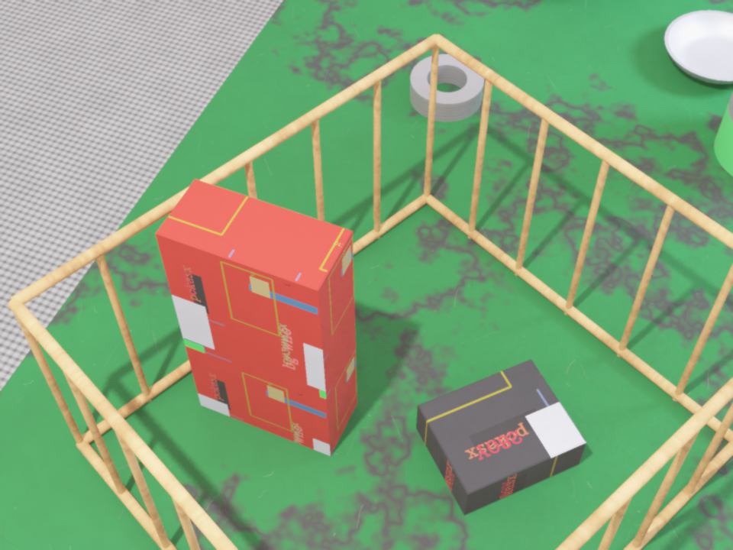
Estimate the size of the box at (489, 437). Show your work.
True size: about 8.3 cm
Opposite edges: (435, 462), (562, 406)
Size in pixels = sqrt((562 - 435)^2 + (462 - 406)^2) = 139 px
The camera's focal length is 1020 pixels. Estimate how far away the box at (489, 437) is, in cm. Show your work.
Distance from the camera = focal length * true size / size in pixels = 1020 * 8.3 / 139 = 60.9 cm
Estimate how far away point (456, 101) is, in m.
0.793
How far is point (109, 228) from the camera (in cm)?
153.5
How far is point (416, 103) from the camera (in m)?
0.808
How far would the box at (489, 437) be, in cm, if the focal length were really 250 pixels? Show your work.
Distance from the camera = focal length * true size / size in pixels = 250 * 8.3 / 139 = 14.9 cm
